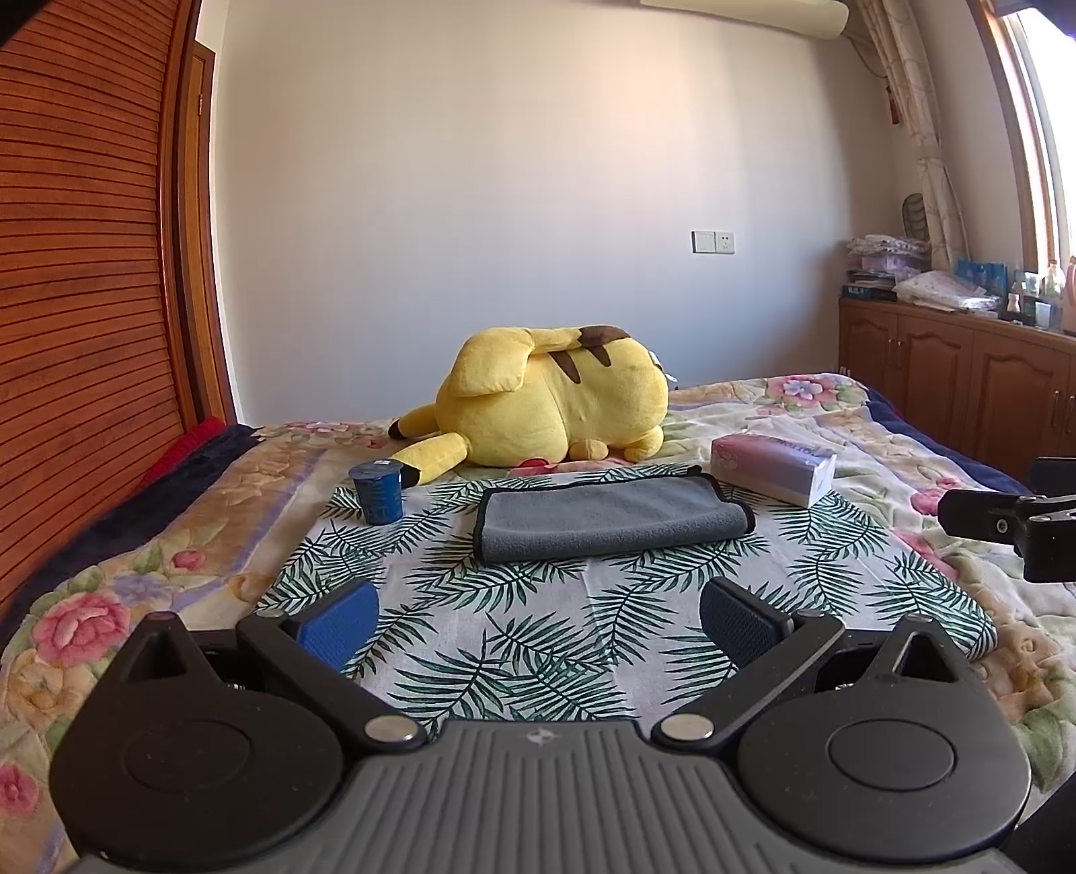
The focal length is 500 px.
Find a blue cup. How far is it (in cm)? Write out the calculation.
Pixel: (375, 481)
Edges: (357, 492), (401, 492)
Apparent size = 401 - 357 = 44 px
Actual size ≈ 5.3 cm
Distance = focal length · actual size / apparent size = 500 · 5.3 / 44 = 60.2 cm
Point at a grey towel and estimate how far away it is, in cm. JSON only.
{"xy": [644, 514], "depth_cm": 54.2}
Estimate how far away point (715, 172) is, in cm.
155.5
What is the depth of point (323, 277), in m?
1.626
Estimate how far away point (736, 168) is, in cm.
154.8
